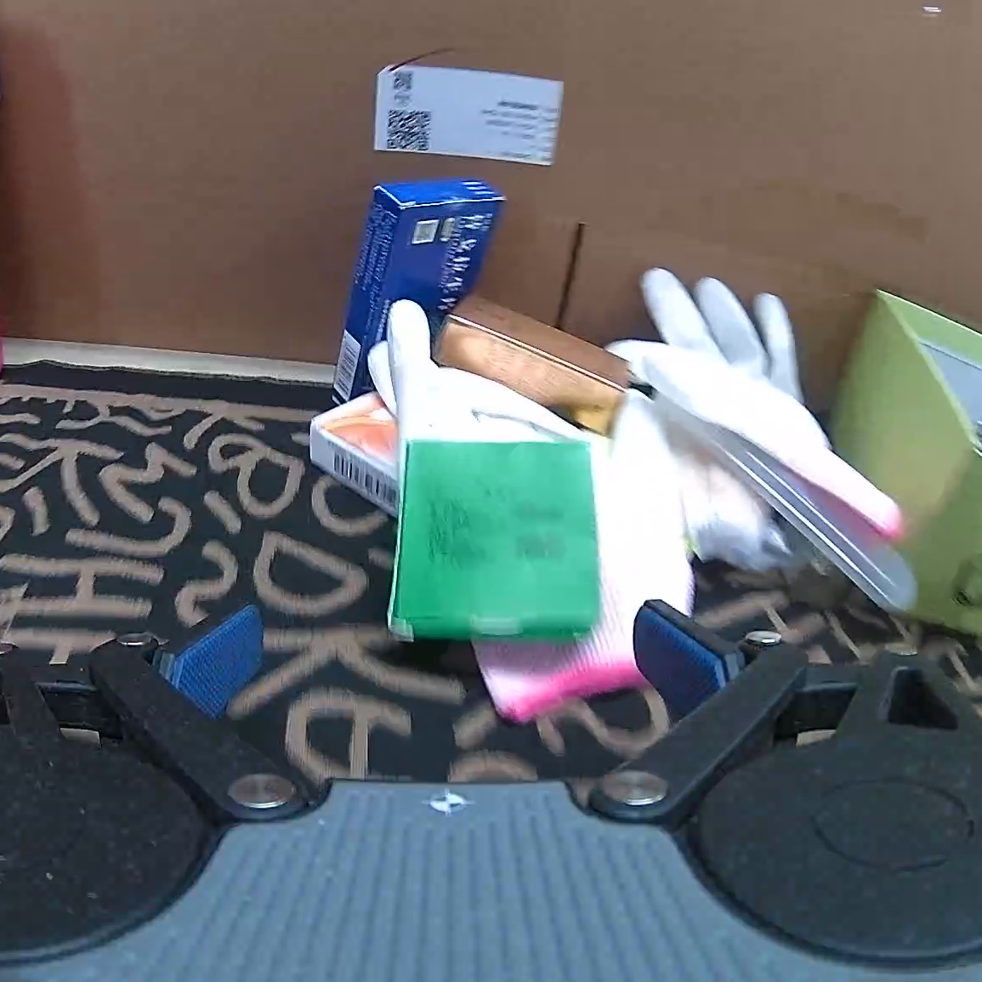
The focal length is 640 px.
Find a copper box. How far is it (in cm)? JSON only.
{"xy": [532, 366], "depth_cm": 26.1}
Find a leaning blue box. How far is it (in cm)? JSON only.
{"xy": [422, 277], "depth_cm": 24.8}
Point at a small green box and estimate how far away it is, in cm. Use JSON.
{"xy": [496, 536], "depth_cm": 18.5}
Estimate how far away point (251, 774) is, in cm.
6.3
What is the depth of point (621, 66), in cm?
23.4
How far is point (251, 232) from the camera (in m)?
0.279
